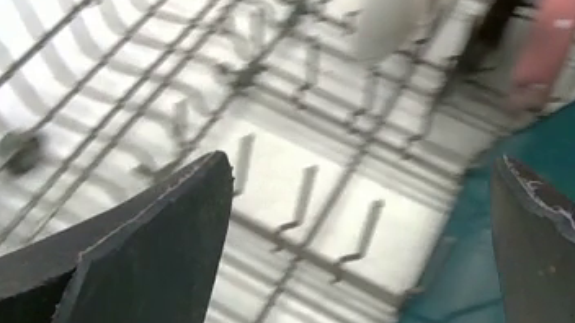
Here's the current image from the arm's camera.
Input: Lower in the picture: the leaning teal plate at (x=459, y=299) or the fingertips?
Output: The leaning teal plate at (x=459, y=299).
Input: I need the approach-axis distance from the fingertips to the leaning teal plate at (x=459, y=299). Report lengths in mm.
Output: 65 millimeters.
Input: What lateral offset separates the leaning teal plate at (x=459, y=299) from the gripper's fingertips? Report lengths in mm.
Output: Right: 49 millimeters.
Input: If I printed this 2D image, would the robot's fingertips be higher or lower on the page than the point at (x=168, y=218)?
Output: Higher.
